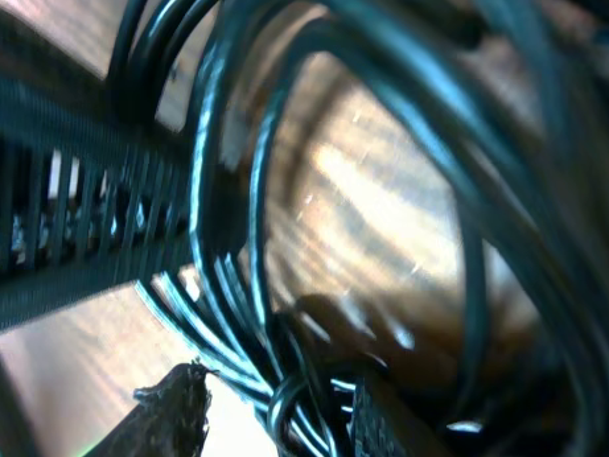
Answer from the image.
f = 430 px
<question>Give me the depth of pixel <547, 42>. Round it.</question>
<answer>About 7 centimetres.</answer>
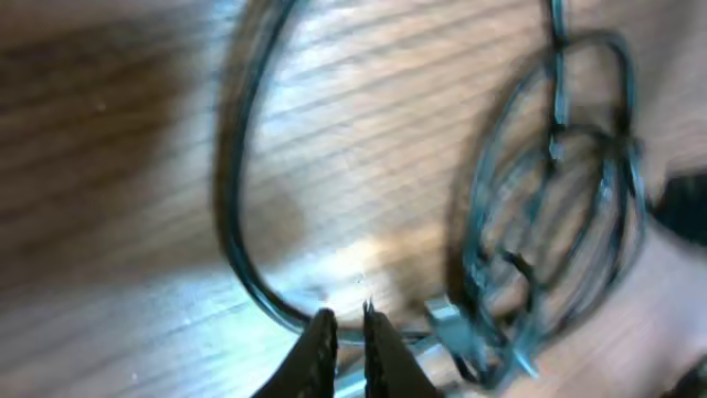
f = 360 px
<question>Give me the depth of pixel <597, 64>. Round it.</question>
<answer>About 14 centimetres.</answer>
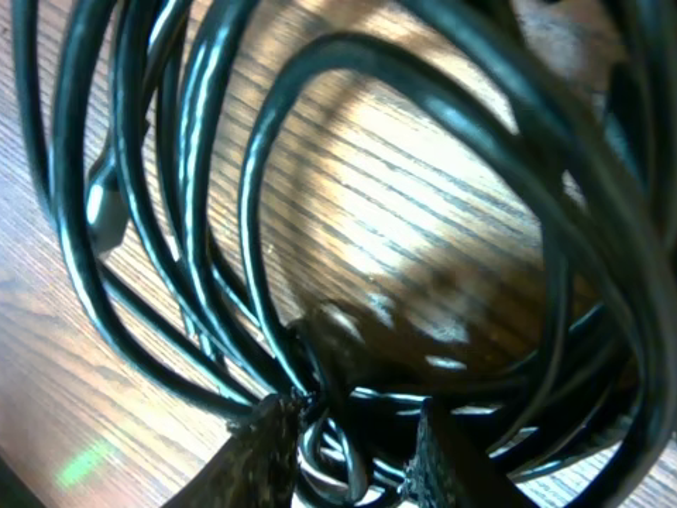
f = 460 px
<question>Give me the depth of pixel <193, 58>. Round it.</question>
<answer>About 9 centimetres.</answer>
